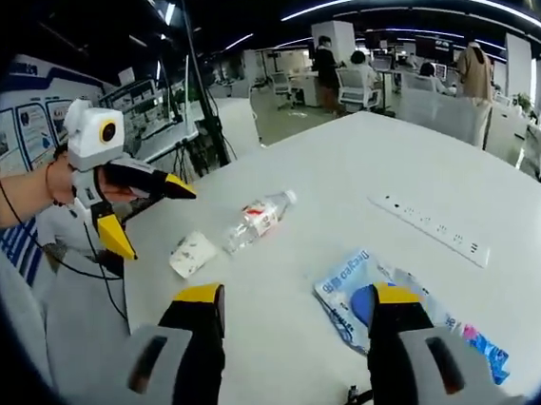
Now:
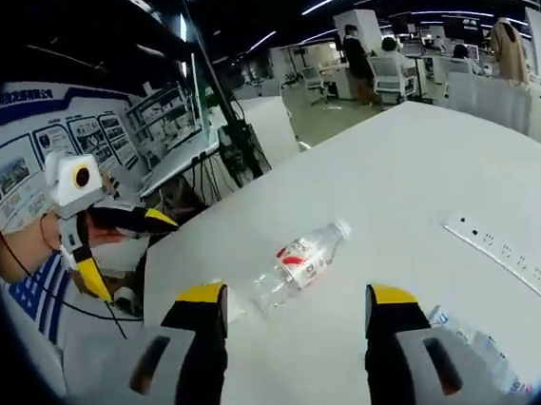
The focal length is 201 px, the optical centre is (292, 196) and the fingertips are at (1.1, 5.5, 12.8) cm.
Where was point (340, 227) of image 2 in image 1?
[288, 194]
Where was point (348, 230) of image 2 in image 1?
[295, 197]
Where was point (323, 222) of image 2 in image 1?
[277, 191]
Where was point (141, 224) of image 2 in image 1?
[159, 188]
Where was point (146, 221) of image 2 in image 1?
[166, 185]
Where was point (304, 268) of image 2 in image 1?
[261, 218]
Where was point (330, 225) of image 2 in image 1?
[281, 193]
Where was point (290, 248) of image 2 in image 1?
[251, 205]
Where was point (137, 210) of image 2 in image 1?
[157, 173]
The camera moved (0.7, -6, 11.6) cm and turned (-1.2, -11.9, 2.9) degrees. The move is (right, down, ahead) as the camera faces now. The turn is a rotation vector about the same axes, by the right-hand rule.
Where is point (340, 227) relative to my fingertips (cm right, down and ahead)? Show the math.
Match in image 1: (288, 194)
Lens distortion: small
With the camera's turn undone = (288, 194) rotated by (1.2, 11.9, -2.9) degrees = (330, 189)
Shift in y = 189 - 227 = -38 px
Pixels from centre = 189 - 196 = -7 px
Depth = (focal length · move down - pixels from centre · move ahead) / shift = (201 · (-6) - (-7) · 11.6) / (-38) = (-1206 - (-81.2)) / (-38) = -1124.8 / (-38) = 29.6 cm
Right of the camera ≈ 7.2 cm
Down from the camera ≈ 4.7 cm
Offset = (right, down, depth) - fingertips = (7.2, 4.7, 29.6) - (1.1, 5.5, 12.8) = (6.1, -0.8, 16.8) cm
Between the fingers? no
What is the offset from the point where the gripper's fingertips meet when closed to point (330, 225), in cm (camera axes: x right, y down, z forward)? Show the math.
Match in image 1: (281, 193)
Lens distortion: small
With the camera's turn undone = (281, 193) rotated by (1.2, 11.9, -2.9) degrees = (323, 188)
Shift in y = 188 - 225 = -37 px
Pixels from centre = 188 - 196 = -8 px
Depth = (focal length · move down - pixels from centre · move ahead) / shift = (201 · (-6) - (-8) · 11.6) / (-37) = (-1206 - (-92.8)) / (-37) = -1113.2 / (-37) = 30.1 cm
Right of the camera ≈ 5.8 cm
Down from the camera ≈ 4.6 cm
Offset = (right, down, depth) - fingertips = (5.8, 4.6, 30.1) - (1.1, 5.5, 12.8) = (4.7, -0.9, 17.3) cm
Between the fingers? no
